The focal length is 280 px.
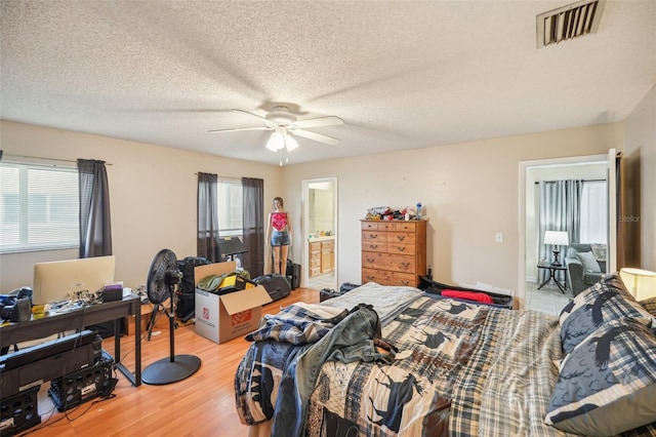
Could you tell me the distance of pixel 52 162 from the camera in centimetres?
315

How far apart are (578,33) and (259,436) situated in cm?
282

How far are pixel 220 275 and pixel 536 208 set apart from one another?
595 centimetres

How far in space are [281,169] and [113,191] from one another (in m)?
2.91

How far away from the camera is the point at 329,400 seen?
1.35m

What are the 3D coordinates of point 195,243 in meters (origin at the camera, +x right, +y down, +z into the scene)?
(-2.12, 0.40, 4.48)

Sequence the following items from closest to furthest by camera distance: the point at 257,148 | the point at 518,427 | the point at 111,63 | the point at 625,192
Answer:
the point at 518,427 < the point at 111,63 < the point at 625,192 < the point at 257,148

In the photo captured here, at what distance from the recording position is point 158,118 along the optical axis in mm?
2811

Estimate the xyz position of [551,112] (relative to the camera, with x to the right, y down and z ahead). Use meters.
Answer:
(2.11, -1.00, 2.64)

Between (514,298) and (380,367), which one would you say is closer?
(380,367)

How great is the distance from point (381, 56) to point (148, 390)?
9.91 ft

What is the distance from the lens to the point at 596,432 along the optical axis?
958 mm

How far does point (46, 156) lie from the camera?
311 centimetres

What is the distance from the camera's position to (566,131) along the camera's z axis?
3170 millimetres

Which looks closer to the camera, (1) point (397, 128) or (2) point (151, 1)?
(2) point (151, 1)

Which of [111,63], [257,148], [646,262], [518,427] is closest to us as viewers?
[518,427]

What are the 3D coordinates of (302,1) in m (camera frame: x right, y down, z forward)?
(-0.11, -0.98, 1.27)

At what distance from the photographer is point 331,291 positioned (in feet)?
13.0

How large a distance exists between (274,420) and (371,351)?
595mm

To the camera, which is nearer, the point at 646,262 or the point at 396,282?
the point at 646,262

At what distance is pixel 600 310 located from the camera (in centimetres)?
148

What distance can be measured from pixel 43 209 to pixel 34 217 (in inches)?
4.6

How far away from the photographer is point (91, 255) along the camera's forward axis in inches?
132
